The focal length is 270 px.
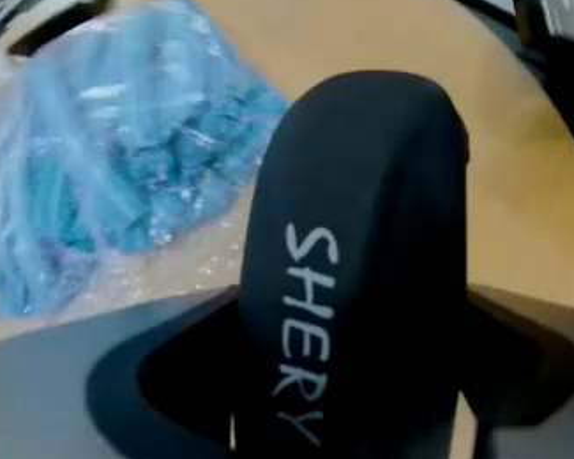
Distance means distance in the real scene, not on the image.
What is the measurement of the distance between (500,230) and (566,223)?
5.3cm

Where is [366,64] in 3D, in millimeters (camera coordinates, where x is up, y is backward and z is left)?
(120, -162, -55)

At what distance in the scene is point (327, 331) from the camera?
0.084m

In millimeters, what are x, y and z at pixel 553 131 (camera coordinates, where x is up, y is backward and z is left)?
(60, -123, -191)

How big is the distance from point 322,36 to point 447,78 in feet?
0.349

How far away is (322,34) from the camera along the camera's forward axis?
17.4 centimetres

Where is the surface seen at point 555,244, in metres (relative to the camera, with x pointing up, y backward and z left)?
(-0.022, -0.121, -0.167)

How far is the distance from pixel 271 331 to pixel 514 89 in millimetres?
223

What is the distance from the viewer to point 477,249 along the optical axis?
0.446 feet

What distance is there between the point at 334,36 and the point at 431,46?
8.0 centimetres

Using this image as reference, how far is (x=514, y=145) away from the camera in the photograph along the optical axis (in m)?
0.132

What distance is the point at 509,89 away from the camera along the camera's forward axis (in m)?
0.134

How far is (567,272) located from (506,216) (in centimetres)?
6.0

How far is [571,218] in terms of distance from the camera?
0.385ft

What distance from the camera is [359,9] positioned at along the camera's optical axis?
16.9 cm

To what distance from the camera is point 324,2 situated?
178 millimetres

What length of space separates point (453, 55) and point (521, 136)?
84 mm

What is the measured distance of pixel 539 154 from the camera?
12.6 centimetres
